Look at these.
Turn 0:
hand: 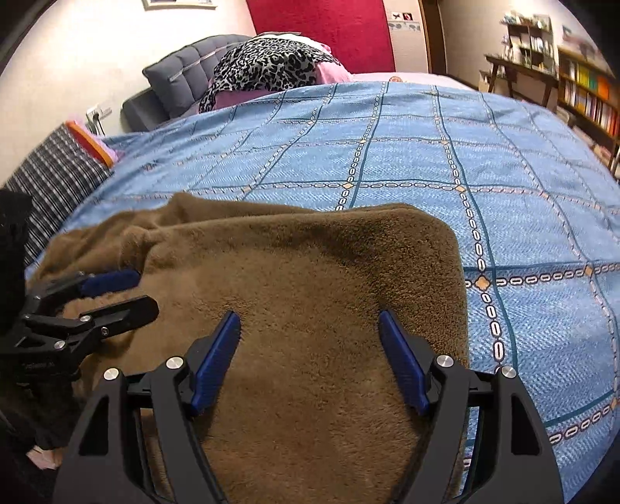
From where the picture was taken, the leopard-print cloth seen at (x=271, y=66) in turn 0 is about 79.9 cm away.
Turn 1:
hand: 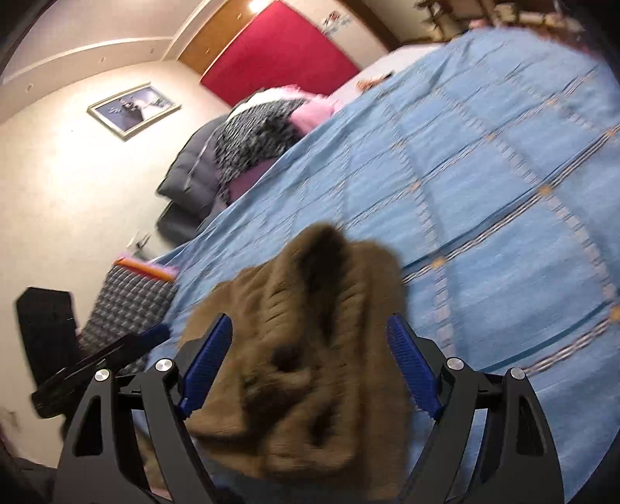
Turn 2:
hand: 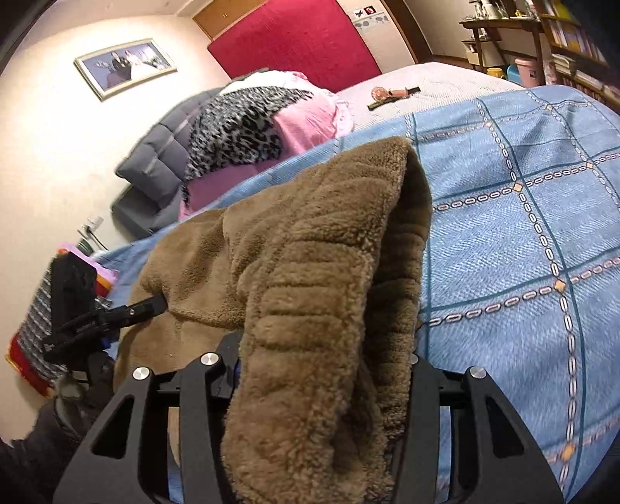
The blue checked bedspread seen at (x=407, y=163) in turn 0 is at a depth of 27.3 cm.
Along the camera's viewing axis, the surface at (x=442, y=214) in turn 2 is 22.0 cm out.
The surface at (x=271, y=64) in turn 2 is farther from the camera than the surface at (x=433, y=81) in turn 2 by 145.3 cm.
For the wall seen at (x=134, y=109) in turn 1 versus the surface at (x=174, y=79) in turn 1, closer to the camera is the wall seen at (x=134, y=109) in turn 1.
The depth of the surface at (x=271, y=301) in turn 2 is 6.2 cm.
